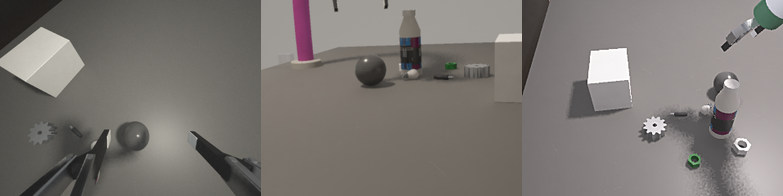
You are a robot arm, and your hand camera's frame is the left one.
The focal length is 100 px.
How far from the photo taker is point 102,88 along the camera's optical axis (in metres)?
0.319

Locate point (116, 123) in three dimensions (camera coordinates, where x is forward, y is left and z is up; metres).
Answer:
(0.282, 0.041, -0.070)

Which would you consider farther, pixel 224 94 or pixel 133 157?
pixel 224 94

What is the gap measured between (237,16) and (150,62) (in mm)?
488

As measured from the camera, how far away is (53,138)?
10.38 inches

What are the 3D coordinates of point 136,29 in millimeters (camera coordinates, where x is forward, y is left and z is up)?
(417, -23, 284)

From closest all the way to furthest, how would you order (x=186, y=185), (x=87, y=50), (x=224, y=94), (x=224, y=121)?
(x=186, y=185)
(x=224, y=121)
(x=224, y=94)
(x=87, y=50)

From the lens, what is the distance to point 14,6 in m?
0.415

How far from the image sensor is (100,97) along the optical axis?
30.9 centimetres

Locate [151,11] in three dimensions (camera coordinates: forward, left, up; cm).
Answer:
(45.9, -9.6, 39.3)

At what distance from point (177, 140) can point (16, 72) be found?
414mm

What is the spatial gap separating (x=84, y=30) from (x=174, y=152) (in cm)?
53.6

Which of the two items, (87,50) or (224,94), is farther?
(87,50)

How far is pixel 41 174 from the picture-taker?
0.238 metres

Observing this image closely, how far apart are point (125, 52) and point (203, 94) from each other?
29.8 centimetres

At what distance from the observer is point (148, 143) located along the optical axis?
265 mm

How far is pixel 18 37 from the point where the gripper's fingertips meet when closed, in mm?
601

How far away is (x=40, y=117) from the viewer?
11.21 inches

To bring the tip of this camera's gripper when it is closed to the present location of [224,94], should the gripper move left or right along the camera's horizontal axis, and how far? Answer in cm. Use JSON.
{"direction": "right", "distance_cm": 27.5}

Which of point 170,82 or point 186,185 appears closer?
point 186,185

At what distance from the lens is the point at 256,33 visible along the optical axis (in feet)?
1.374

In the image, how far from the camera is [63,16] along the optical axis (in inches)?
17.23

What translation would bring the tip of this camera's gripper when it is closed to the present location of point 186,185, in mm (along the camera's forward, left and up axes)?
(113, -107, -159)

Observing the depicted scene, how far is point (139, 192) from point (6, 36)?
2.468 ft

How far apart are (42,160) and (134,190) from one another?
235 millimetres

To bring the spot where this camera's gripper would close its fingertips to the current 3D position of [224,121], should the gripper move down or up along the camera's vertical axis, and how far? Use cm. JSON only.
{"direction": "down", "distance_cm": 2.2}

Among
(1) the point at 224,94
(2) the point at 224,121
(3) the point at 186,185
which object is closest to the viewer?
(3) the point at 186,185
